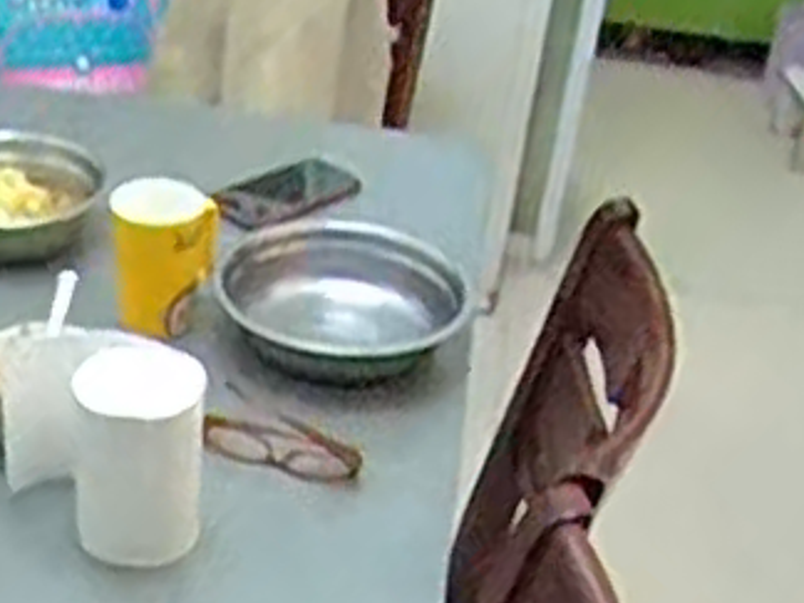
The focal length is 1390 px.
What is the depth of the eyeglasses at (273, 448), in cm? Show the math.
Opposite edges: (203, 424), (362, 468)
Real size ≈ 12.2 cm
Size in pixels = √((362 - 203)² + (468 - 424)²) = 165 px
Depth = focal length · real size / size in pixels = 1390 · 12.2 / 165 = 102.8 cm
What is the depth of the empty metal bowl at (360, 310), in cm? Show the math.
Opposite edges: (218, 302), (472, 302)
Real size ≈ 20.7 cm
Size in pixels = 472 - 218 = 254 px
Depth = focal length · real size / size in pixels = 1390 · 20.7 / 254 = 113.3 cm
